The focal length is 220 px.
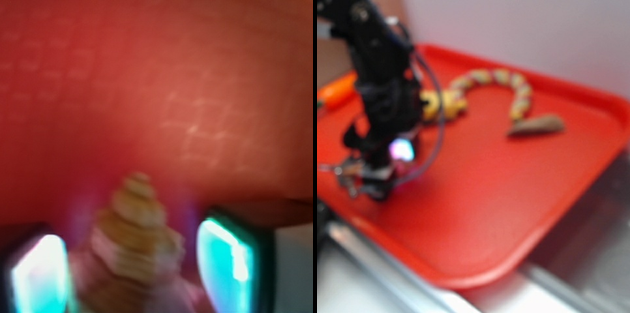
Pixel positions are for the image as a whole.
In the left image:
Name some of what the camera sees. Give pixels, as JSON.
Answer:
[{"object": "red tray", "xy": [128, 98]}, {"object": "shell", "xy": [138, 235]}]

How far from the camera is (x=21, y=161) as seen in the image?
0.071 m

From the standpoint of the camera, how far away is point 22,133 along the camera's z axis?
71 mm

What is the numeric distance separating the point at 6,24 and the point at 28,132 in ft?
0.132

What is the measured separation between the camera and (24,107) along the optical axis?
0.070m

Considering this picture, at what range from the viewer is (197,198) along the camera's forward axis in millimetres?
79

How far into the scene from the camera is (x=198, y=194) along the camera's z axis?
0.079 m

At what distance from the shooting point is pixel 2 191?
0.071 meters

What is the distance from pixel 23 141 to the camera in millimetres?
71

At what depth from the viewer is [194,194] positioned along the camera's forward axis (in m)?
0.079

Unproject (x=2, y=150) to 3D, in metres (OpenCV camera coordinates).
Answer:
(-0.055, -0.002, 0.070)

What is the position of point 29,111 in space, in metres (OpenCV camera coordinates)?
(-0.044, -0.016, 0.071)
